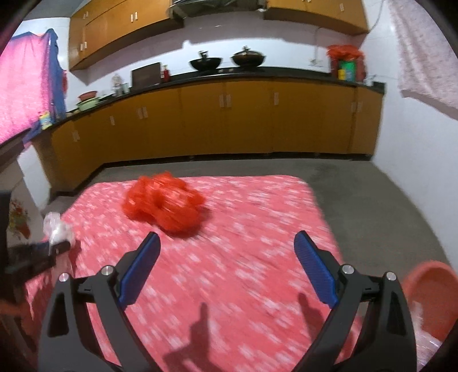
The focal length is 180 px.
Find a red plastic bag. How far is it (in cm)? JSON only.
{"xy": [163, 199], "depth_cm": 22.7}
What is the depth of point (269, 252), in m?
0.206
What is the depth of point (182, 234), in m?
0.244
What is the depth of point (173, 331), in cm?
12.4
